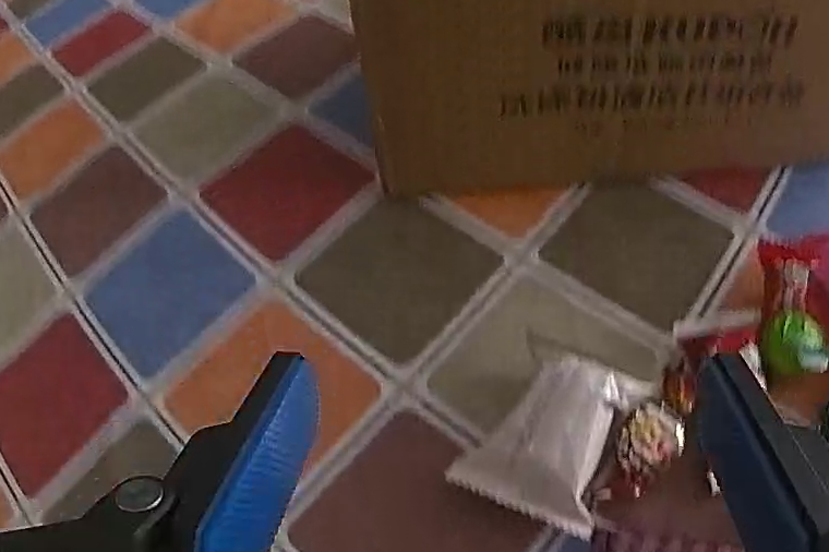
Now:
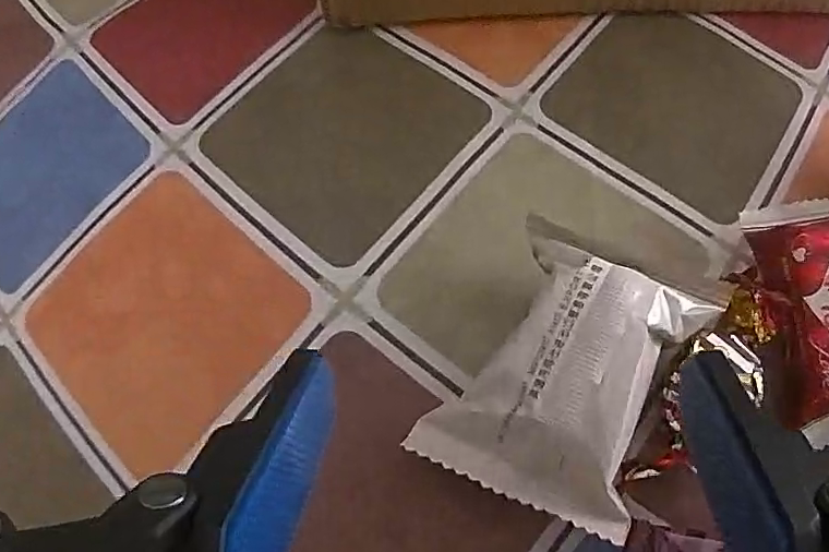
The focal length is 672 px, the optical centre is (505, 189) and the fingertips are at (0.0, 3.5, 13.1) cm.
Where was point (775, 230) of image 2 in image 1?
[702, 336]
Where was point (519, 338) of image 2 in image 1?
[519, 408]
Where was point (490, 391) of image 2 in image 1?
[499, 442]
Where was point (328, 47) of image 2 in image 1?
[387, 214]
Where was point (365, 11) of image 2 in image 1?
[414, 185]
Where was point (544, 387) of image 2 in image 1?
[534, 439]
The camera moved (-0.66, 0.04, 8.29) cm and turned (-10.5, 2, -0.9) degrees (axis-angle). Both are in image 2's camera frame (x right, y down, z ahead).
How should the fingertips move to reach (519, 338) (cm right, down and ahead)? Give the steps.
In image 1: (519, 408)
Lens distortion: too large to triangulate
Depth by eye ~ 13.6 cm
Right of the camera = (x - centre x) * depth / focal length = (519 - 505) * 13.6 / 672 = 0.3 cm
Down from the camera = (y - centre y) * depth / focal length = (338 - 189) * 13.6 / 672 = 3.0 cm
From the fingertips = (right, down, depth) - fingertips = (0.3, 3.0, 13.6) - (0.0, 3.5, 13.1) = (0.3, -0.5, 0.5) cm
Between the fingers? maybe
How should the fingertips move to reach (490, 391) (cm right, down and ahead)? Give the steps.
In image 1: (499, 442)
Lens distortion: too large to triangulate
Depth by eye ~ 13.3 cm
Right of the camera = (x - centre x) * depth / focal length = (490 - 505) * 13.3 / 672 = -0.3 cm
Down from the camera = (y - centre y) * depth / focal length = (391 - 189) * 13.3 / 672 = 4.0 cm
From the fingertips = (right, down, depth) - fingertips = (-0.3, 4.0, 13.3) - (0.0, 3.5, 13.1) = (-0.3, 0.5, 0.2) cm
Between the fingers? yes
